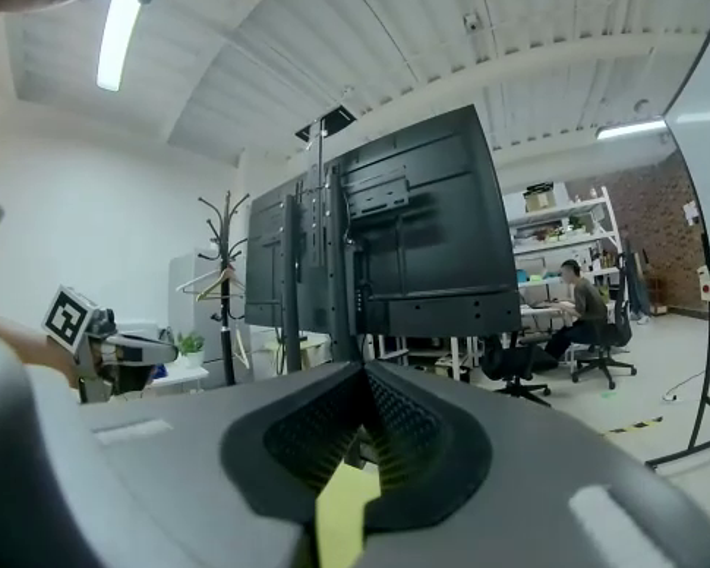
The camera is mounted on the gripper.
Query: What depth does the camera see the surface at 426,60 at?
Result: roughly 1.21 m
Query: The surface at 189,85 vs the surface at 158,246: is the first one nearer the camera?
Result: yes
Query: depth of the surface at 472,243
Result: roughly 0.53 m
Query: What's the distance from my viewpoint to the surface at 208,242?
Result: roughly 2.09 m
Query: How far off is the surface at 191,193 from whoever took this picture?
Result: roughly 1.96 m
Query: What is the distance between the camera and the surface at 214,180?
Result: roughly 2.17 m
